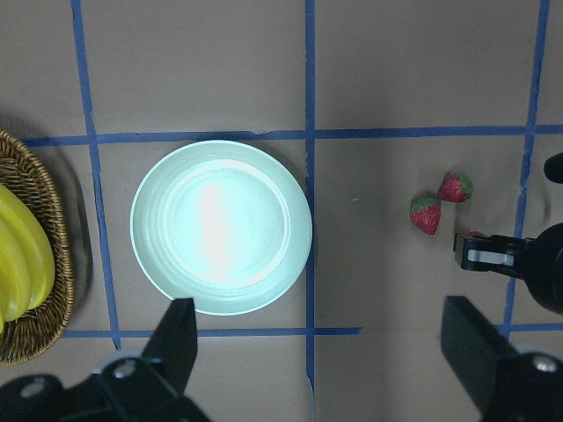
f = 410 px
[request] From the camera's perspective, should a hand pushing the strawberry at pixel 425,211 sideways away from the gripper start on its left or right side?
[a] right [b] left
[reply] b
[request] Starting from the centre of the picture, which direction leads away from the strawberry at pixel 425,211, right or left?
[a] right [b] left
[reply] b
